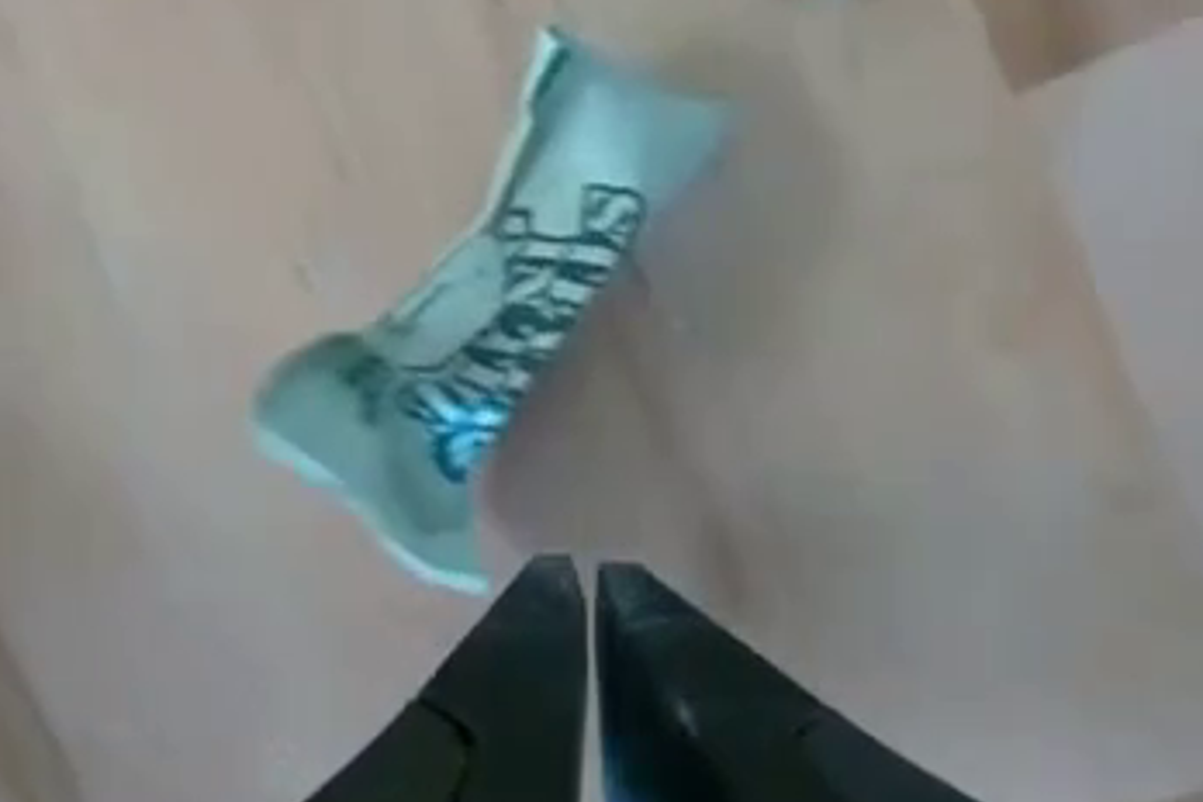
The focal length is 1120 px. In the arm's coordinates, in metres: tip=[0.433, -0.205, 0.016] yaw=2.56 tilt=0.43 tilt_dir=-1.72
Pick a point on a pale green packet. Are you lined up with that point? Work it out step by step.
Pale green packet: pixel (392, 399)
Spot straight below the gripper: (606, 614)
Error right in the picture ≈ -0.020 m
Error up in the picture ≈ 0.021 m
Picture right, in the arm's axes = (cos(yaw), sin(yaw)) = (cos(2.56), sin(2.56)) = (-0.836, 0.549)
Picture up, in the arm's axes = (-sin(yaw), cos(yaw)) = (-0.549, -0.836)
Move = error right · picture right + error up · picture up = -0.020 · (-0.836, 0.549) + 0.021 · (-0.549, -0.836) = (0.005, -0.029) m
Target = tip + move = (0.433, -0.205) + (0.005, -0.029) = (0.438, -0.234) m
Distance to move = √(0.005² + (-0.029)²) = 0.029 m
Lined up (within 0.02 m)? 0.029 ≥ 0.02, so no
